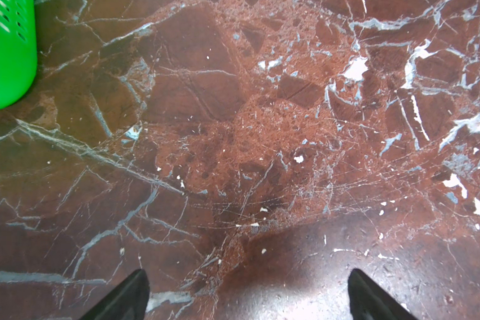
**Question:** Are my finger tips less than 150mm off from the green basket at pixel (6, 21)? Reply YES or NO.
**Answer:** NO.

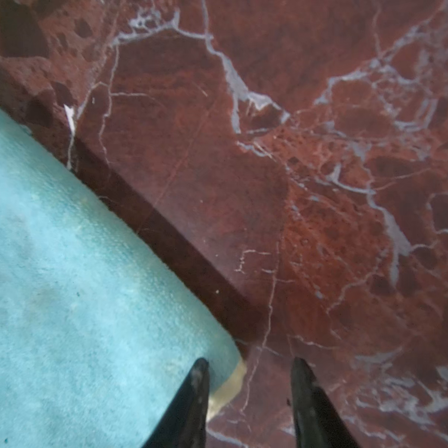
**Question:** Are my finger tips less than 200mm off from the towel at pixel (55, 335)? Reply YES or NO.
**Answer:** YES.

